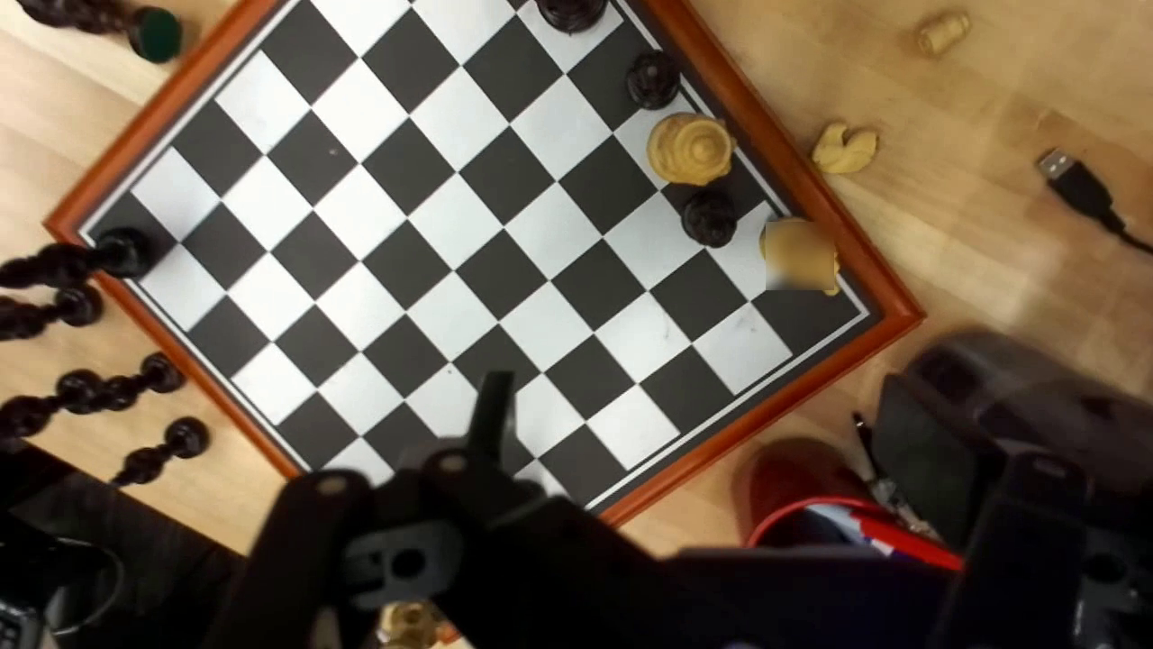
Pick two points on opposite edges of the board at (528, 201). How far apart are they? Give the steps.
True size ~ 36.5 cm
Endpoints: (238, 423), (723, 53)
Size in the image = sqrt((723 - 238)**2 + (423 - 53)**2) = 610 px
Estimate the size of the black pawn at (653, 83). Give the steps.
True size ~ 2.7 cm
Endpoints: (646, 53), (660, 108)
Size in the image = sqrt((660 - 646)**2 + (108 - 53)**2) = 57 px
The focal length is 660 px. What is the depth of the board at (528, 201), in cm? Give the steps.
Depth = focal length * true size / size in the image = 660 * 36.5 / 610 = 39.5 cm
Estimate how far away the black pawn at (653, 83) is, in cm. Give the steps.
Depth = focal length * true size / size in the image = 660 * 2.7 / 57 = 31.3 cm
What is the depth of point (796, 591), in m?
0.087
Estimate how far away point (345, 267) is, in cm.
38.7
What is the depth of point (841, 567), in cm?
9.2
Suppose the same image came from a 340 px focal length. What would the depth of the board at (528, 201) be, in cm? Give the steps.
Depth = focal length * true size / size in the image = 340 * 36.5 / 610 = 20.3 cm
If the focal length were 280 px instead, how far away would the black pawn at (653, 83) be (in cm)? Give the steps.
Depth = focal length * true size / size in the image = 280 * 2.7 / 57 = 13.3 cm
